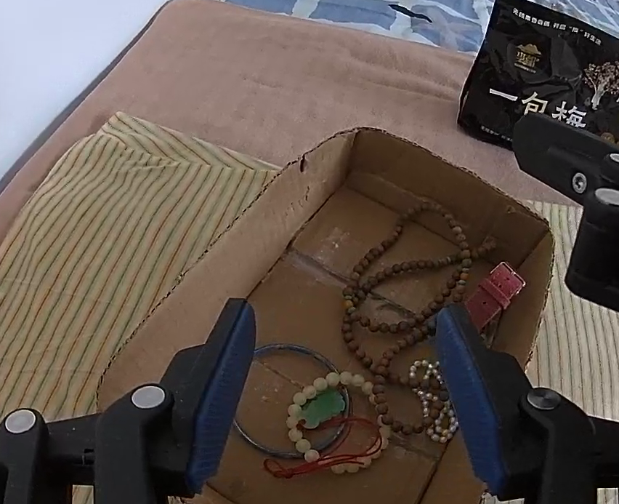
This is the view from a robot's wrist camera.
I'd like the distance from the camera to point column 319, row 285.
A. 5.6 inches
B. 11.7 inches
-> B.
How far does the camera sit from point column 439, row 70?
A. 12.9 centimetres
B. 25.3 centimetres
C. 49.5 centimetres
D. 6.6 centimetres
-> C.
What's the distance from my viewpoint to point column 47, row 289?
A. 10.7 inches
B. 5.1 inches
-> A.
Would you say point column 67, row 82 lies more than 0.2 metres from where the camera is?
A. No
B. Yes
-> B.
